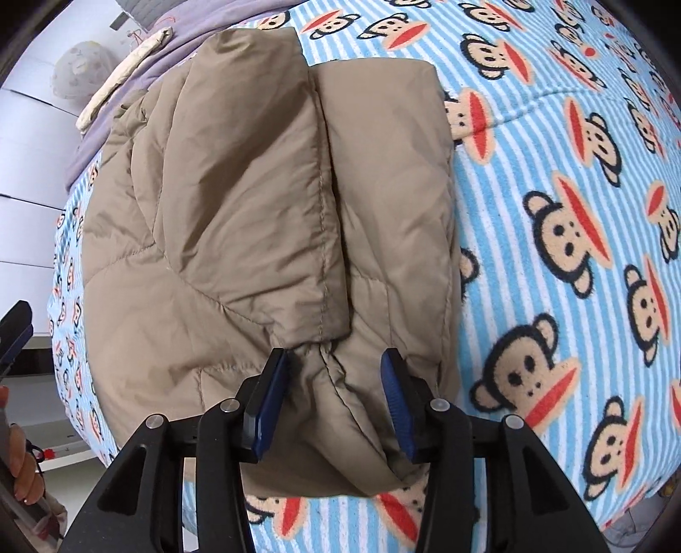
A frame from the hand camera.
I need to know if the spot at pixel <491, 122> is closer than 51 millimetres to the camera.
No.
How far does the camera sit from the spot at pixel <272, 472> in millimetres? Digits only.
87
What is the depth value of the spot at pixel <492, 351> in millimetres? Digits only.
123
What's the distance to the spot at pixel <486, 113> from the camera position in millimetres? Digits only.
125
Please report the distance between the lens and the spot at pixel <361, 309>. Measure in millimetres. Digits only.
117
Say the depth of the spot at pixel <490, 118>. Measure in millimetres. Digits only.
124
